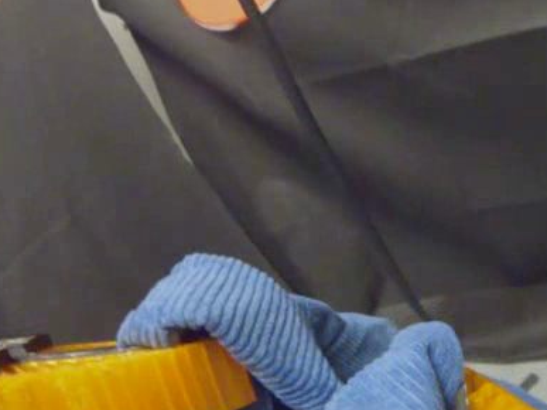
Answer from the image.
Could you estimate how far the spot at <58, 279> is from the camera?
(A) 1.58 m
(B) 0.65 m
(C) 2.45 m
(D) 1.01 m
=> D
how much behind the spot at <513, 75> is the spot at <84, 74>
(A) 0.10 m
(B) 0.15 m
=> B
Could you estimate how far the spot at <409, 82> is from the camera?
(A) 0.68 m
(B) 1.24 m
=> A
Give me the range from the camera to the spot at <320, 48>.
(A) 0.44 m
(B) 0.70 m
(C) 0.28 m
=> B
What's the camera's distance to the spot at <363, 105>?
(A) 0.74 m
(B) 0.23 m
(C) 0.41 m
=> A
